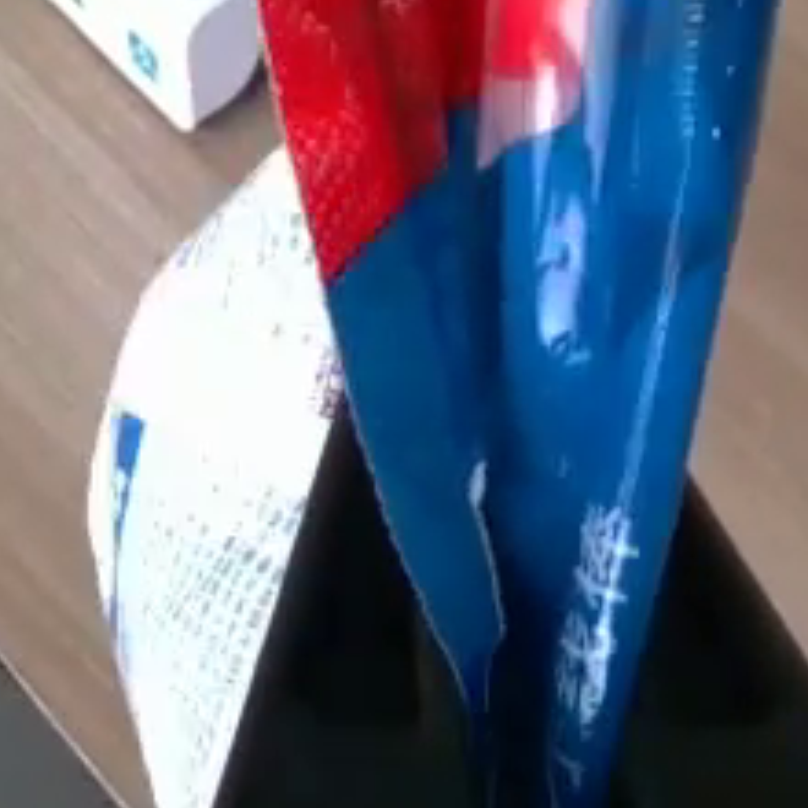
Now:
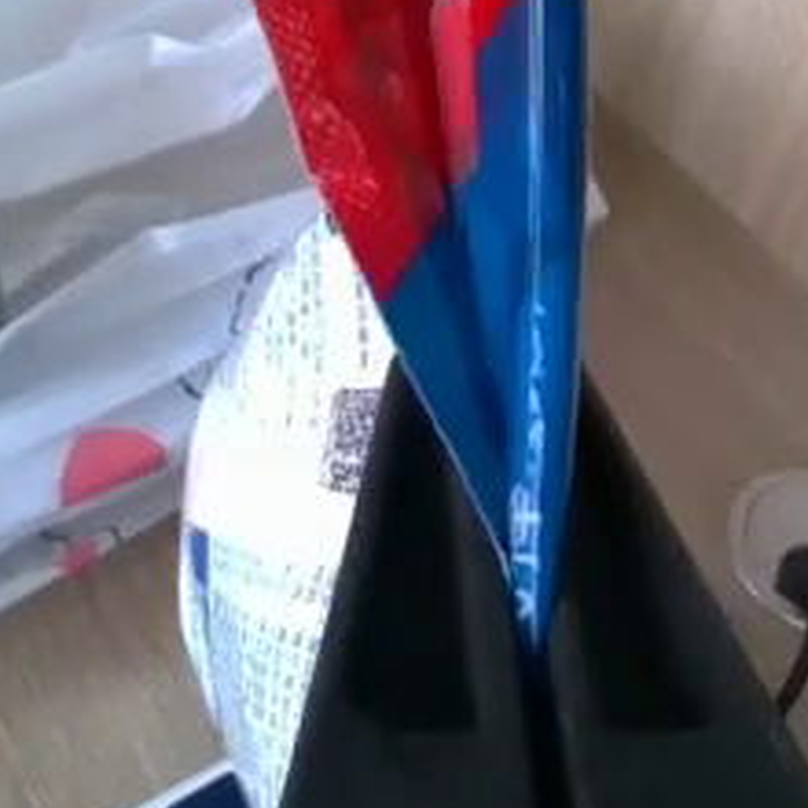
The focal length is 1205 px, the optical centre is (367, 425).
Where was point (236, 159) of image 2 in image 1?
out of view
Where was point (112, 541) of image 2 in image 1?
out of view
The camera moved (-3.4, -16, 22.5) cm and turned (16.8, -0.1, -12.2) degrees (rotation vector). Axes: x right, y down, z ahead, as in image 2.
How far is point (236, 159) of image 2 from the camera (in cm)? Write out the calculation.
In image 1: out of view, so can't triangulate
Estimated depth ≈ 40.1 cm
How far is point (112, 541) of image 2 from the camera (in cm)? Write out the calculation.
In image 1: out of view, so can't triangulate
Estimated depth ≈ 31.8 cm
